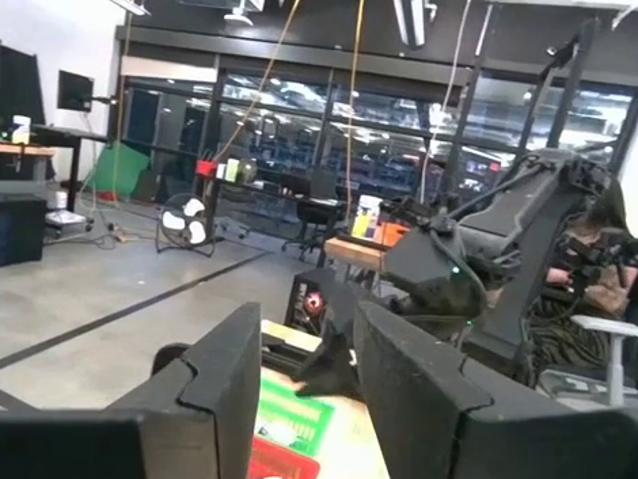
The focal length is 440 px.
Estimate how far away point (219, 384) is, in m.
0.07
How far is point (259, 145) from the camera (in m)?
4.97
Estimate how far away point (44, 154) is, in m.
3.47
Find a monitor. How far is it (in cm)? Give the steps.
Location: (75, 86)
Edges: (73, 111), (76, 75)
Size in pixels = sqrt((76 - 73)**2 + (111 - 75)**2) = 36 px
True size ~ 29.8 cm
Depth = focal length * true size / size in pixels = 440 * 29.8 / 36 = 364.2 cm
